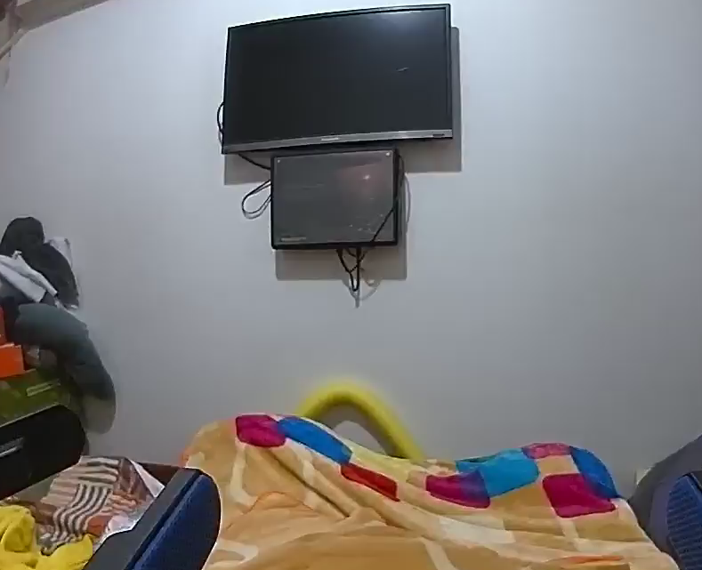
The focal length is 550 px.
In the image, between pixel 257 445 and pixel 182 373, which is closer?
pixel 257 445

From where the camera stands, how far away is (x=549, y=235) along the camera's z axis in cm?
155.0

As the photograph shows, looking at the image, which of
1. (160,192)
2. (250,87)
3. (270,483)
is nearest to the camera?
(270,483)

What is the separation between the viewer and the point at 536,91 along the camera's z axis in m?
1.535

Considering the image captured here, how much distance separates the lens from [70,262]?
1894 mm

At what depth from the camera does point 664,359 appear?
1492 millimetres

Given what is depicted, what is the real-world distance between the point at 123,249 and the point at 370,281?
0.898 meters

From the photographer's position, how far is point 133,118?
71.58 inches

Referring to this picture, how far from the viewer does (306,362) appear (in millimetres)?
1724

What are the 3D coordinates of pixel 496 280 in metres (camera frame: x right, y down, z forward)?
(0.429, -0.015, 1.589)

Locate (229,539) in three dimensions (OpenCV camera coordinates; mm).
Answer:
(-181, 352, 708)

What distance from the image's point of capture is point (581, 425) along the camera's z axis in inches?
61.30

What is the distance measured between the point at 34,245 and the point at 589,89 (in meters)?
1.983

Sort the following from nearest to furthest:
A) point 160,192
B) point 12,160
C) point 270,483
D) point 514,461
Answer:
point 270,483, point 514,461, point 160,192, point 12,160

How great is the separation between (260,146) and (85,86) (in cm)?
86.4

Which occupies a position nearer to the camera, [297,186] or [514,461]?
[514,461]

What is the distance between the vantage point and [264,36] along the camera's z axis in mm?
1626

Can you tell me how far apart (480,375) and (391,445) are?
1.147 ft

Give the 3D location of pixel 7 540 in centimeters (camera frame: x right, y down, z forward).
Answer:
(-56.0, 37.7, 67.4)

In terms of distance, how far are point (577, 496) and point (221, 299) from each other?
4.225 feet

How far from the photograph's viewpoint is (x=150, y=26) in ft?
5.895

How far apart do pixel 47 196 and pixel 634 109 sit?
2.107 meters

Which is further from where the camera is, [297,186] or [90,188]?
[90,188]
